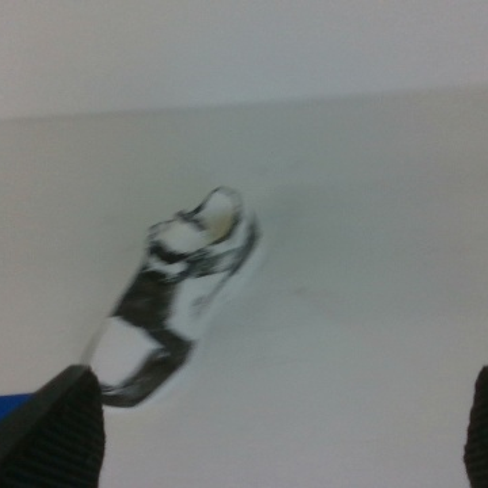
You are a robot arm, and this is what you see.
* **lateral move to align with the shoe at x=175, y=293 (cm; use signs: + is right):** -5.5
